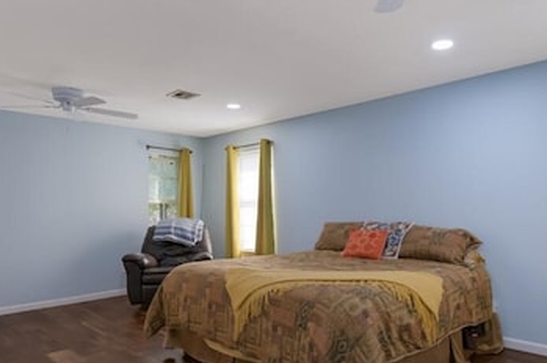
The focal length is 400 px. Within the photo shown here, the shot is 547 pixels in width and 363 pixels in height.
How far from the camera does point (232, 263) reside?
3.27 m

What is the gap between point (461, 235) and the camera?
322 centimetres

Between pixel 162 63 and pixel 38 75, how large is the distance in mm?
1196

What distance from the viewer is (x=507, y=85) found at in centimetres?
327

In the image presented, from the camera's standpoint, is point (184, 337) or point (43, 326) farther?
point (43, 326)

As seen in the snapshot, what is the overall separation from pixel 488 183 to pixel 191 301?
265cm

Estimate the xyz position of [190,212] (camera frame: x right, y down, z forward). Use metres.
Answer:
(-1.24, 0.50, 6.29)

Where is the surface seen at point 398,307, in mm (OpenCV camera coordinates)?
(720, 722, 2154)

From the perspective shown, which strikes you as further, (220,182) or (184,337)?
(220,182)

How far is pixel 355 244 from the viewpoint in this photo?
3.70 meters

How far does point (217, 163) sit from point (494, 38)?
4.47m

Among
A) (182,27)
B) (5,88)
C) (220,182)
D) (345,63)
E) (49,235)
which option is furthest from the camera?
(220,182)

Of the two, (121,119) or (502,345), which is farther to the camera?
(121,119)

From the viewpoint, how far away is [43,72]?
145 inches

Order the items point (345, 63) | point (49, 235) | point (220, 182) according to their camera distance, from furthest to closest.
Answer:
point (220, 182) → point (49, 235) → point (345, 63)

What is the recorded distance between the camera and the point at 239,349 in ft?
8.11

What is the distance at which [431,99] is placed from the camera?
3792 millimetres

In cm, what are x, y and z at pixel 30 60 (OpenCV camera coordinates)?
(-185, -92, 339)

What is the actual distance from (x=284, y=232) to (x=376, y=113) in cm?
195

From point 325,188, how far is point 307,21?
2481 mm

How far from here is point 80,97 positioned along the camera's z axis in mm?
4169

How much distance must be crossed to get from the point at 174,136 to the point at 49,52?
3192 millimetres

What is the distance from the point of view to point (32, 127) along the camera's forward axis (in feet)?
16.9
